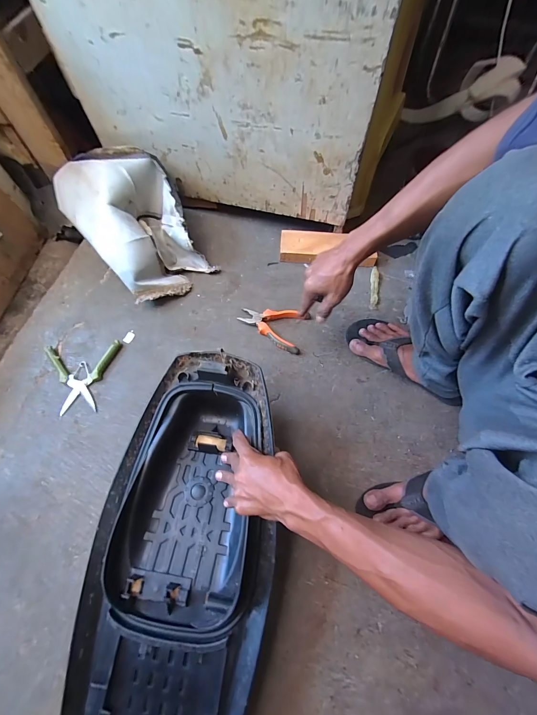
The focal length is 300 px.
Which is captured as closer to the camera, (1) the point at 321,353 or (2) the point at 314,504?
(2) the point at 314,504

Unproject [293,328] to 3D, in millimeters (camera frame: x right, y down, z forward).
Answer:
(57, -59, 685)

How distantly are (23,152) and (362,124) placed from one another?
83.4 centimetres

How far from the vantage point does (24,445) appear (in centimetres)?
56.2

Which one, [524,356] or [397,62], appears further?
[397,62]

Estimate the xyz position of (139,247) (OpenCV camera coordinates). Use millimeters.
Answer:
(-276, -230, 659)

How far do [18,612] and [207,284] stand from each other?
2.307 feet

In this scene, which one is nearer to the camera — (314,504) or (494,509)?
(494,509)

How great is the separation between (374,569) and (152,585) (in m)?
0.31

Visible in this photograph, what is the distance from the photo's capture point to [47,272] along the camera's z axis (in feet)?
2.97

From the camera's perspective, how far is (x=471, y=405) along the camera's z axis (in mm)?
452

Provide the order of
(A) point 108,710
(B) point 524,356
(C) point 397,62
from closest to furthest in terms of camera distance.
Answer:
(B) point 524,356, (A) point 108,710, (C) point 397,62

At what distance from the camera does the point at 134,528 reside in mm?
434

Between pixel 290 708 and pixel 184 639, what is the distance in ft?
0.64

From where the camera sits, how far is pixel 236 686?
365 mm

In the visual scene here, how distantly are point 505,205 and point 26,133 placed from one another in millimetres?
1012

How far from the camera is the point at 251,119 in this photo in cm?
60.6

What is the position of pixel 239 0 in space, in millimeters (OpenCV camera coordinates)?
(-42, -514, 474)

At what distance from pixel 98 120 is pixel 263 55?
0.40m

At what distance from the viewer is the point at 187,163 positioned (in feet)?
2.38

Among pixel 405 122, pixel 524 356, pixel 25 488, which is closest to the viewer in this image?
pixel 524 356

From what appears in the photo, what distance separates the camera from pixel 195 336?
67.0 cm

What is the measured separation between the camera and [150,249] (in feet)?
2.20
